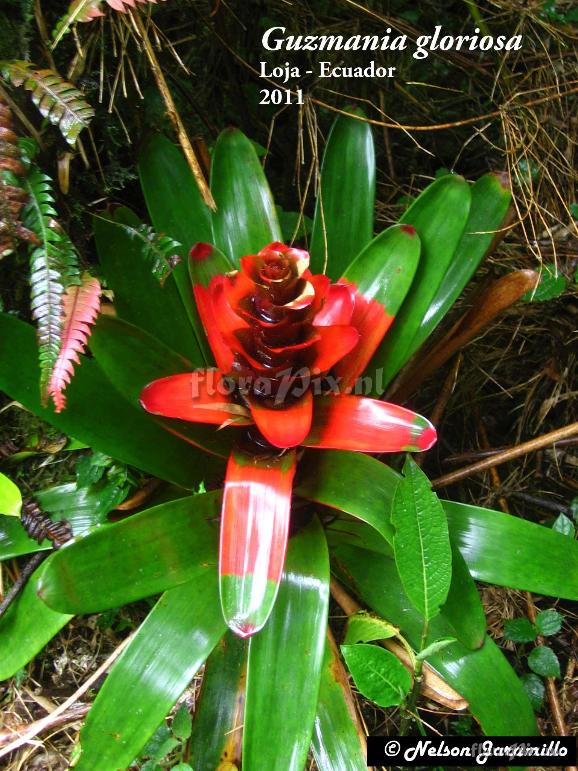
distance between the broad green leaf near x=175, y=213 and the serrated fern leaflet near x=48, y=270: 13 centimetres.
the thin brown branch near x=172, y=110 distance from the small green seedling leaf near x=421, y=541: 36 centimetres.
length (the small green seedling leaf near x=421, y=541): 11 centimetres.
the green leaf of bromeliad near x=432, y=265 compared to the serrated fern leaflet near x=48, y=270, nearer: The serrated fern leaflet.
